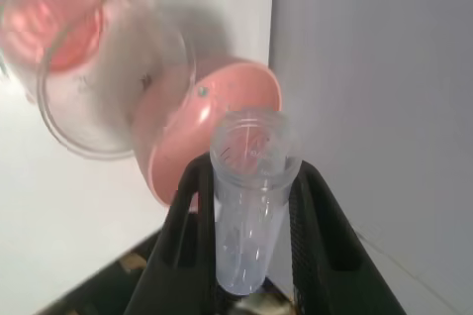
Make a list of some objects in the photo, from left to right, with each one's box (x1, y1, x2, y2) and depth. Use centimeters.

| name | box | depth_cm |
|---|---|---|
| clear glass cup | [37, 0, 195, 159] | 24.8 |
| pink cup | [132, 56, 282, 205] | 33.0 |

